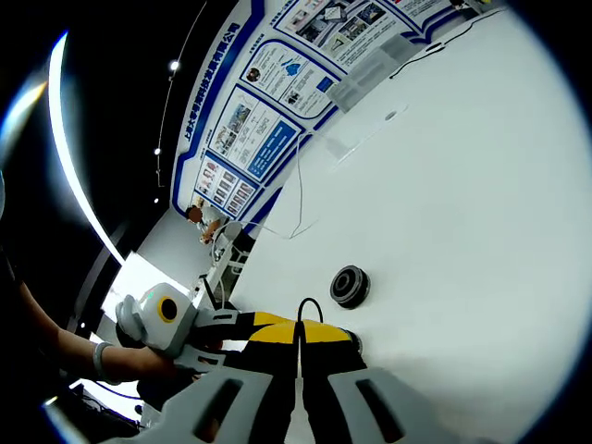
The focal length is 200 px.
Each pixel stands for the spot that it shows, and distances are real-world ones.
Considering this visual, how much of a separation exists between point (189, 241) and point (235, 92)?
3.40m

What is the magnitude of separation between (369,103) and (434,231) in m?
0.71

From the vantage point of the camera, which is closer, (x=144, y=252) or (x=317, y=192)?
(x=317, y=192)

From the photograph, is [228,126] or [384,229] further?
[228,126]

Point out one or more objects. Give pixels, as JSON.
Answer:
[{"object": "thin rubber ring", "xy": [307, 300]}]

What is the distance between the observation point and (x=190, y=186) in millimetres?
3286

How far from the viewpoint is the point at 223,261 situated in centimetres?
196.2

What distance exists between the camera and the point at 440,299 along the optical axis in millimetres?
111

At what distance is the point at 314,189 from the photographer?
547mm

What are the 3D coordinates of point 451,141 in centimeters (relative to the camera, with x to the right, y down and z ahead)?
(19.2, -11.0, 17.3)

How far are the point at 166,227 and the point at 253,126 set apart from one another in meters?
3.26

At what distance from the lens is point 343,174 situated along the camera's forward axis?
0.42 metres

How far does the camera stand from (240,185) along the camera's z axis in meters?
3.00

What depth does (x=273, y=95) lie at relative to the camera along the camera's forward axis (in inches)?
71.85

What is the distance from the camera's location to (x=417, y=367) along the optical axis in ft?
0.30

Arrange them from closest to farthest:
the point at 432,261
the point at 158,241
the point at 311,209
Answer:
the point at 432,261, the point at 311,209, the point at 158,241

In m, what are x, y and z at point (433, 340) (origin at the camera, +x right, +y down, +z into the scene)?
(0.093, 0.078, 0.096)

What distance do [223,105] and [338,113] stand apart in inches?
56.49
